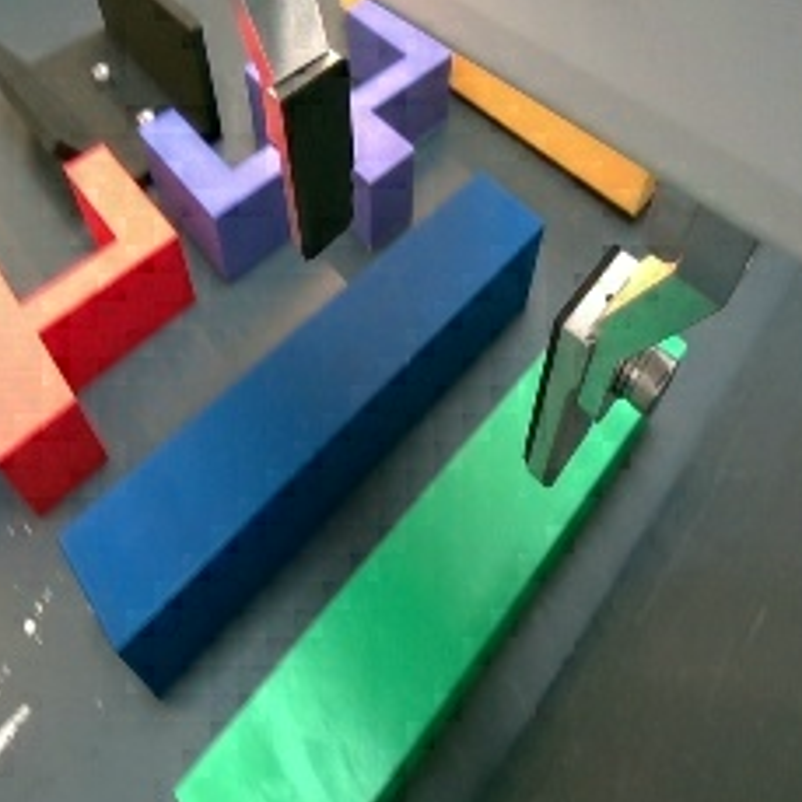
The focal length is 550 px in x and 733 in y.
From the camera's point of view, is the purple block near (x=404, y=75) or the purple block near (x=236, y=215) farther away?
the purple block near (x=404, y=75)

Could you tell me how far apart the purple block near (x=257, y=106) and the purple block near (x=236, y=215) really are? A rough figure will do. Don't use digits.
eight centimetres

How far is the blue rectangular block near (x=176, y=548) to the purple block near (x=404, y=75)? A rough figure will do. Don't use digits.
twenty-two centimetres

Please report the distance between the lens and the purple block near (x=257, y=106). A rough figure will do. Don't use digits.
thirty centimetres

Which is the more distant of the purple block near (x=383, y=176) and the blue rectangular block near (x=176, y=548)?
the purple block

